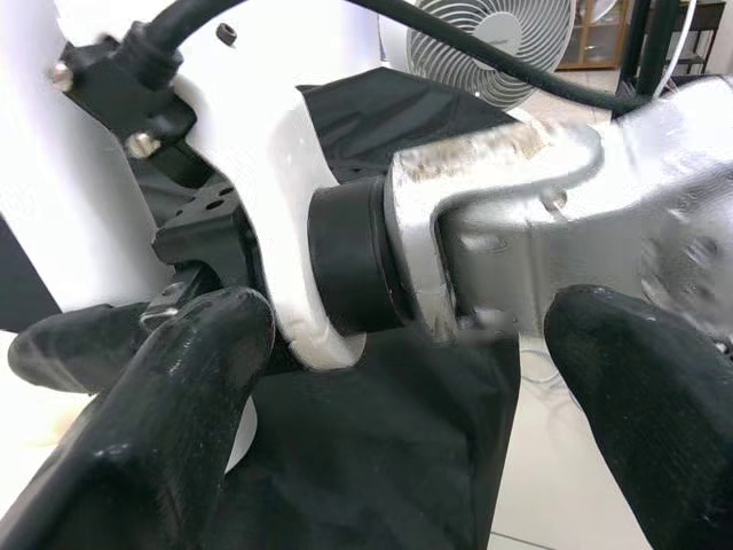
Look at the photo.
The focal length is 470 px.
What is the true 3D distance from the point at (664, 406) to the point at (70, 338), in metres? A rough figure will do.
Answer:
0.14 metres
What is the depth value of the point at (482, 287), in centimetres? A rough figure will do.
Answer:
12 centimetres
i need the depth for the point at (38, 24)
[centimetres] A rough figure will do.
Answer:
11 centimetres
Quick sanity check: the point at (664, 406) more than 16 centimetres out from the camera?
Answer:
no
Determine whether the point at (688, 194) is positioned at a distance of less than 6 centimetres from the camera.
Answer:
no
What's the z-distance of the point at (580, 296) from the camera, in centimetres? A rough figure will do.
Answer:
9 centimetres
